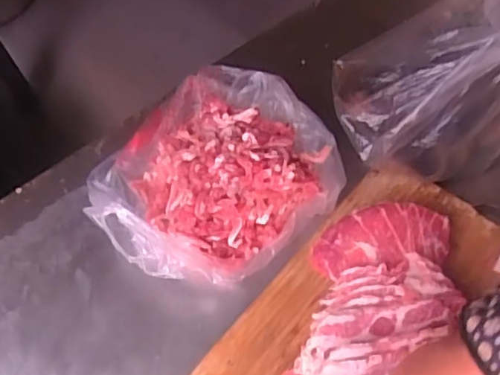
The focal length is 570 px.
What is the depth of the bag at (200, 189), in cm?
62.1
